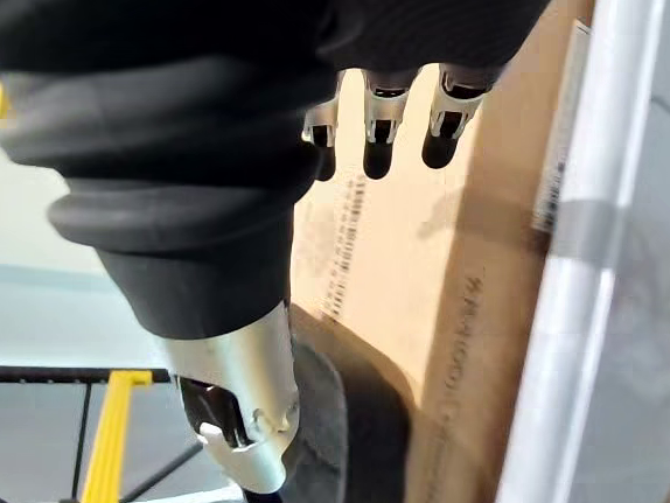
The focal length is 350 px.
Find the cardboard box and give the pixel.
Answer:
[427, 264]

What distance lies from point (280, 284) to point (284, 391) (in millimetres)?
26

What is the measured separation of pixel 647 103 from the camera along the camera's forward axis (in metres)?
0.168

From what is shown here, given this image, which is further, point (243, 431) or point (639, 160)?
point (639, 160)

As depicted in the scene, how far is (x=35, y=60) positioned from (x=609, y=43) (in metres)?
0.228

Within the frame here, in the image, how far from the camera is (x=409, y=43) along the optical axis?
0.066 meters

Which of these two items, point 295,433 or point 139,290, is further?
point 295,433

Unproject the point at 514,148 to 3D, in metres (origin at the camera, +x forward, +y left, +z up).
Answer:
(0.163, -0.080, 0.046)

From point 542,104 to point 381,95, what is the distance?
0.306 feet

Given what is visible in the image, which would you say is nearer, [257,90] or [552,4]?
[257,90]

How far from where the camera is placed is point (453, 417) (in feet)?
0.523

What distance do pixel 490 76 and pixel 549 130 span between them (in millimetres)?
98

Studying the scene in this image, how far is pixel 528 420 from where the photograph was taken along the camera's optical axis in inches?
6.29

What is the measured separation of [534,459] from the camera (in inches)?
6.14

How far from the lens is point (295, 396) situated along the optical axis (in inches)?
3.25

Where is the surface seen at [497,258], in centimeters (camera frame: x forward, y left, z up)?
(16.3, -7.3, -0.3)

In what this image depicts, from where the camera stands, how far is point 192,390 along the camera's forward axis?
0.069 meters

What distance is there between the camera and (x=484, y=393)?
6.46 inches
